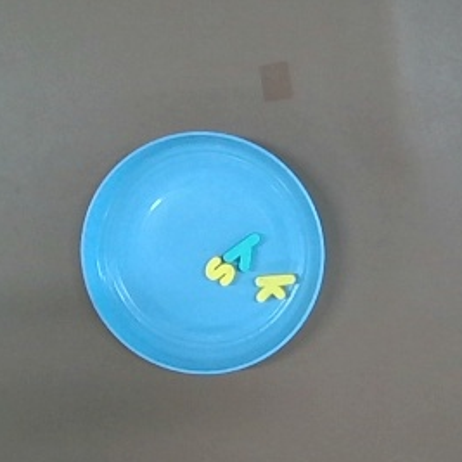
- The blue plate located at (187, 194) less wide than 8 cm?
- No
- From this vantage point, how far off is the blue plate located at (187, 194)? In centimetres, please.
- The blue plate located at (187, 194) sits about 55.4 cm away.
